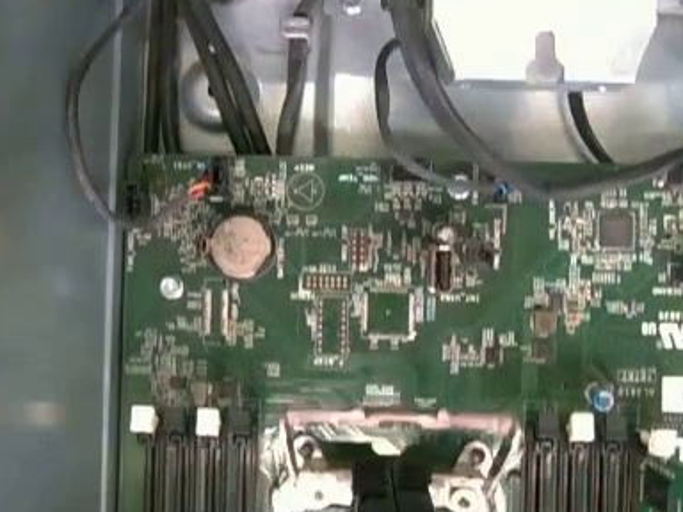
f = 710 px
**How far from the surface at (241, 255) is the surface at (271, 249)? No need to be exact.**
1 centimeter

**I'm wondering how far the surface at (292, 178) is from the surface at (530, 217).
1) 8 centimeters
2) 4 centimeters**
1)

**Please report the distance between the lens and the surface at (292, 178).
1) 14 centimeters
2) 5 centimeters
3) 8 centimeters
4) 23 centimeters**
4)

**What's the spatial distance between the surface at (278, 415) and the surface at (104, 168)?
1) 10 centimeters
2) 47 centimeters
3) 21 centimeters
4) 103 centimeters**
1)

**Find the distance between the surface at (335, 13) and the camera.
1) 9 centimeters
2) 15 centimeters
3) 24 centimeters
4) 40 centimeters**
3)

**How far away does the surface at (271, 249) sit from the point where this was shot?
1) 43 centimeters
2) 23 centimeters**
2)

